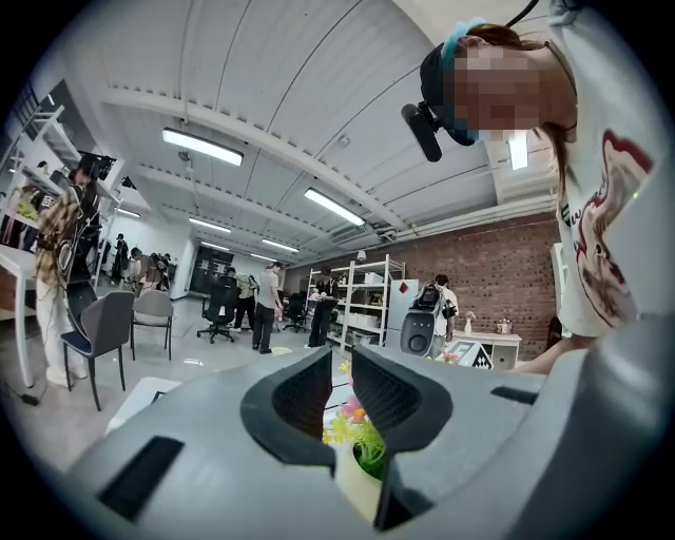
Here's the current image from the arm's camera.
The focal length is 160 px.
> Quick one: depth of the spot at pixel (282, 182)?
It's roughly 2.680 m from the lens.
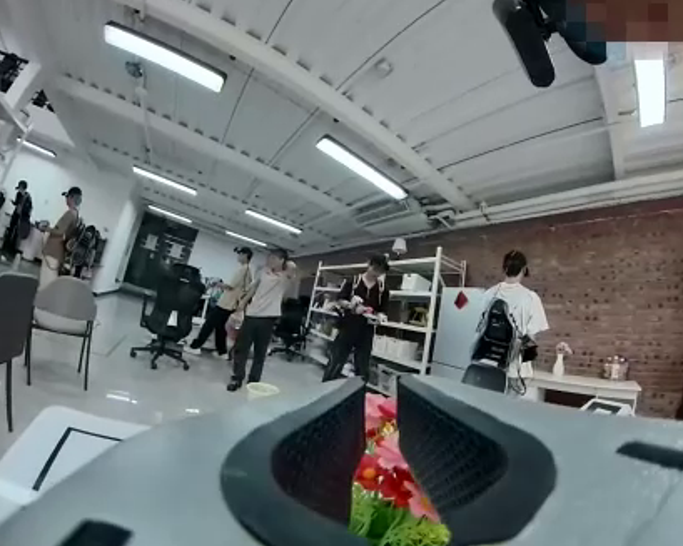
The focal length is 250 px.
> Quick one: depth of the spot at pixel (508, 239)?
It's roughly 2.826 m from the lens.
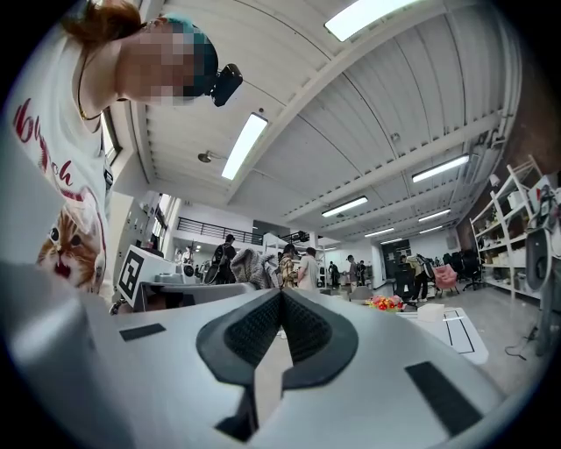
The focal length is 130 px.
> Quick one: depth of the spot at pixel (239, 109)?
It's roughly 1.345 m from the lens.
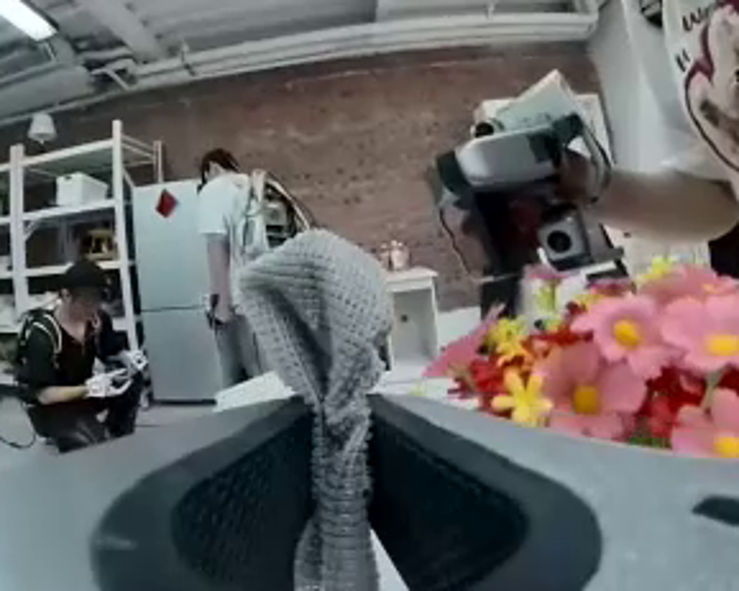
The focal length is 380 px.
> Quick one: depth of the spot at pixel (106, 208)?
It's roughly 2.423 m from the lens.
